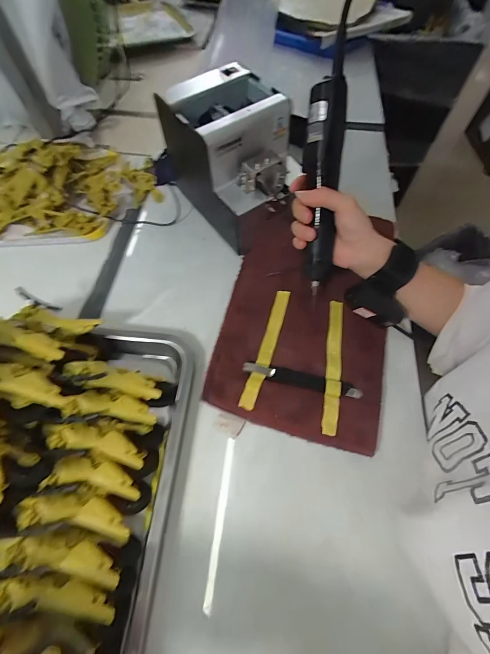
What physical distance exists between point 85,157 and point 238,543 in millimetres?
605

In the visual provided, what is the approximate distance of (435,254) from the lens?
1.089m

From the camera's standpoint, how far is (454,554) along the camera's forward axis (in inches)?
8.64

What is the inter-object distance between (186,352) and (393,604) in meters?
0.307

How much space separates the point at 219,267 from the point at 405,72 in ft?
3.872

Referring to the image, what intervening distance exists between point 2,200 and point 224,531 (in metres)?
0.541

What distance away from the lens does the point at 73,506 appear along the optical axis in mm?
269

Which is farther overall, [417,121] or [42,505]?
[417,121]

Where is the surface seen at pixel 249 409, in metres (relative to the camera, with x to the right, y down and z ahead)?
(0.005, 0.091, 0.339)

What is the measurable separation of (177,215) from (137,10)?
755 millimetres

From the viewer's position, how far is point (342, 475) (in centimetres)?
32.1

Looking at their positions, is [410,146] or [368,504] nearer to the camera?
[368,504]

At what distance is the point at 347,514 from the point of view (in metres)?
0.305

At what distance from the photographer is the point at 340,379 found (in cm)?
35.6

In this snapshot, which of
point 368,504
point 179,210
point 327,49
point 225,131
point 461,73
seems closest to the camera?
point 368,504

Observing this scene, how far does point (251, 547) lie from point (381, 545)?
12.1cm

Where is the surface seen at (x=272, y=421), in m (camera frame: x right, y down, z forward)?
(0.030, 0.104, 0.338)

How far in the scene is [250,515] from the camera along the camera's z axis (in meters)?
0.304

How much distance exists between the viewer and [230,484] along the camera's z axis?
1.032ft

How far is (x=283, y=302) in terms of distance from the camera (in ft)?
1.315

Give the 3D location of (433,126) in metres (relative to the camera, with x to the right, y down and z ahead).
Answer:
(0.746, -0.790, 1.220)

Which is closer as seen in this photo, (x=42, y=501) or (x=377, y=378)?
(x=42, y=501)

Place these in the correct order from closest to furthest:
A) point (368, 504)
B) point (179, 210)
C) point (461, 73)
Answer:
point (368, 504), point (179, 210), point (461, 73)
